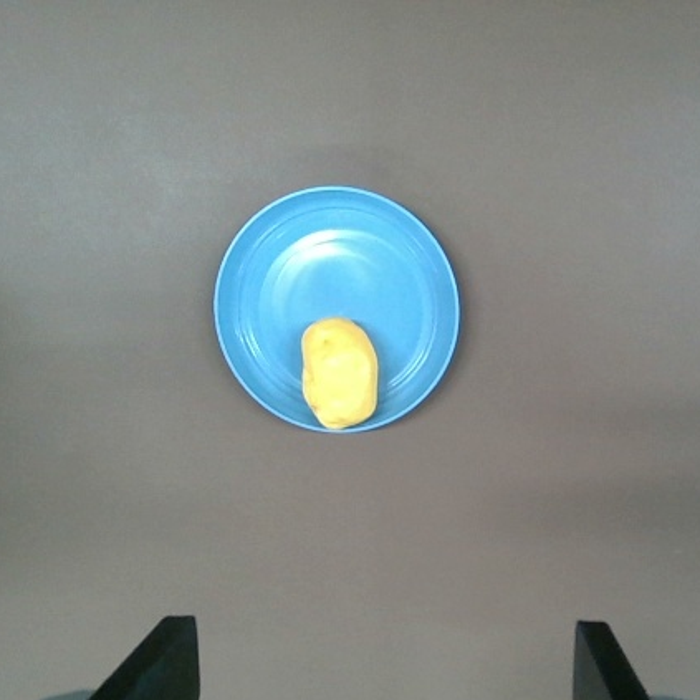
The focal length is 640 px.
The potato measures 58mm across.
A ruler laid along the potato would read about 87mm.
The plate is at a depth of 531mm.
